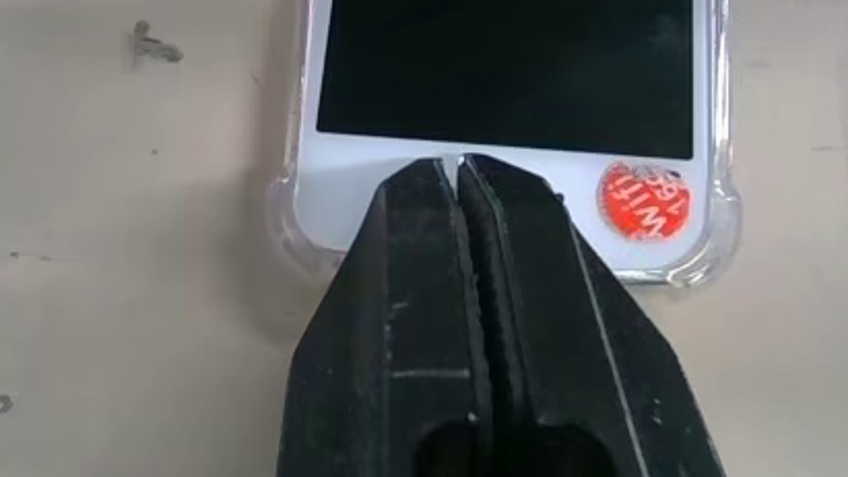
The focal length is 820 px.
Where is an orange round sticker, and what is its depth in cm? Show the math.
Position in the image: (646, 203)
Edges: (596, 198), (691, 210)
Size in the image = sqrt((691 - 596)^2 + (210 - 198)^2) = 96 px
Physical size: about 1.4 cm
Depth = focal length * physical size / size in the image = 820 * 1.4 / 96 = 12.0 cm
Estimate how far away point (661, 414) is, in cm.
6.1
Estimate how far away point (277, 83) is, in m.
0.115
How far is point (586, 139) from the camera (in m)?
0.112
